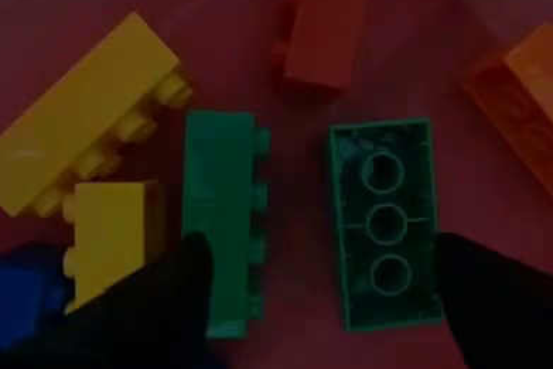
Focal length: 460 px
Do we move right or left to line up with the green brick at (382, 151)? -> Right.
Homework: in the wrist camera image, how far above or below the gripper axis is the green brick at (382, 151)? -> Up by 1.3 cm.
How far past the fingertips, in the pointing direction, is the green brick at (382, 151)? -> Around 3.7 cm.
